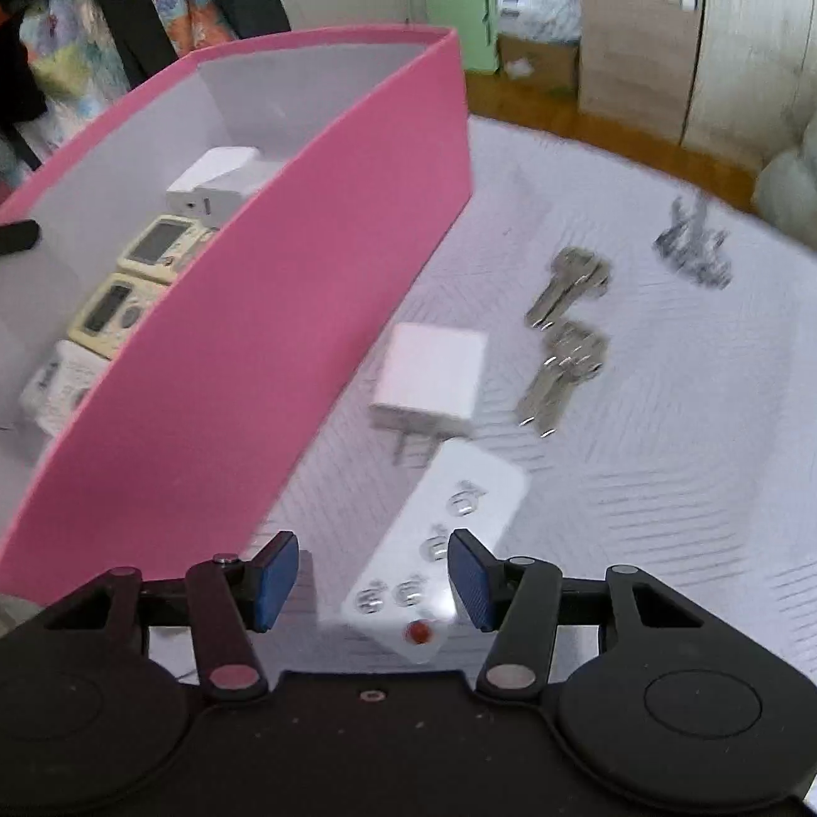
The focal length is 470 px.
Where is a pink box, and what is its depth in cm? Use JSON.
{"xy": [169, 466], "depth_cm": 12.8}
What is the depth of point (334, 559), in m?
0.182
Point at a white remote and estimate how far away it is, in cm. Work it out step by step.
Location: (400, 603)
Opposite edges: (381, 644), (492, 455)
Span in pixels = √((492 - 381)² + (644 - 455)²) = 219 px
Physical span ≈ 8.7 cm
Depth = focal length × physical span / span in pixels = 470 × 8.7 / 219 = 18.7 cm
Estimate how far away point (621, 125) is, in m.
1.372
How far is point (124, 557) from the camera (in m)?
0.123
